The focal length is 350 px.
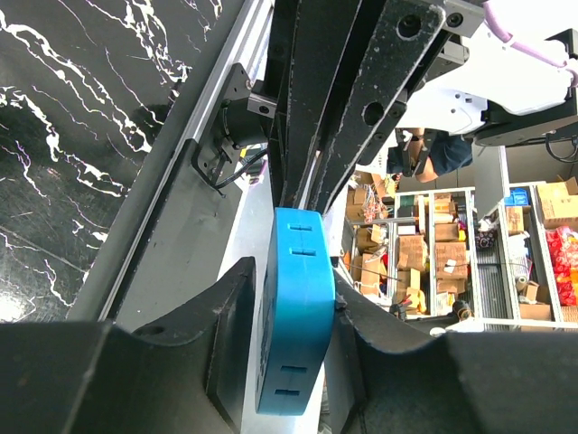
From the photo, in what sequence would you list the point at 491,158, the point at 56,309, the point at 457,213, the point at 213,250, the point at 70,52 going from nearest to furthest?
1. the point at 56,309
2. the point at 70,52
3. the point at 213,250
4. the point at 491,158
5. the point at 457,213

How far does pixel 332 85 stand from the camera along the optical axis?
0.135 metres

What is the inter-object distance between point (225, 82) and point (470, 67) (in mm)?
312

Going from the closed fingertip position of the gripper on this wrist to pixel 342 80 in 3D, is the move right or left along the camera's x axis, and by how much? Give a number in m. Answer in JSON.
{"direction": "right", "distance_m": 0.022}

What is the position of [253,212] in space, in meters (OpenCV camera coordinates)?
(-0.057, -0.011, 0.541)

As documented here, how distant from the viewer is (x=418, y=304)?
3612 millimetres

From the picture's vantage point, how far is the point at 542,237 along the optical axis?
359.4 cm

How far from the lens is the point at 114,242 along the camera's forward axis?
32.6 centimetres

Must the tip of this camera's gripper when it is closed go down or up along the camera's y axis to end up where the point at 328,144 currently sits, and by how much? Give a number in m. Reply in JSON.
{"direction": "up", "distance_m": 0.051}

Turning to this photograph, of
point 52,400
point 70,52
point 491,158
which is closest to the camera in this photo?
point 52,400

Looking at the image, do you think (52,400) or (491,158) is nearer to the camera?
(52,400)

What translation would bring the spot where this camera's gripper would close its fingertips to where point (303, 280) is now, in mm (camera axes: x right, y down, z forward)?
(6, -2, -48)

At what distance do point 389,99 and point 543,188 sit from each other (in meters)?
4.439

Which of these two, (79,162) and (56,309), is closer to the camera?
(56,309)

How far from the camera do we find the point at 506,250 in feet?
12.138

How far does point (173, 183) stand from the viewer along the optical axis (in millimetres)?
393

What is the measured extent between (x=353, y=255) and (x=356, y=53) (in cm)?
384.3

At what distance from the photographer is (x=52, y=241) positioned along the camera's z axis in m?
0.269

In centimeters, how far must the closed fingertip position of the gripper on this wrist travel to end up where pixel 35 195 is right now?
22.2

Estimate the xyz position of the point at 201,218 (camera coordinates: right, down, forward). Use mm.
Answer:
(-108, -2, 429)

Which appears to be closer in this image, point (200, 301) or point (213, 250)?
point (200, 301)

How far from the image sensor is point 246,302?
12.2cm

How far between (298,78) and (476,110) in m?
0.342

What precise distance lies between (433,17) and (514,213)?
438.3cm

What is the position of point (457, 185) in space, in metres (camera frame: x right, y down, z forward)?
(1.997, -0.413, 4.188)

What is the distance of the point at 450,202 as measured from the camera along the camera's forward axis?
4083 millimetres

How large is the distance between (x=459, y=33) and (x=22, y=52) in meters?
0.295
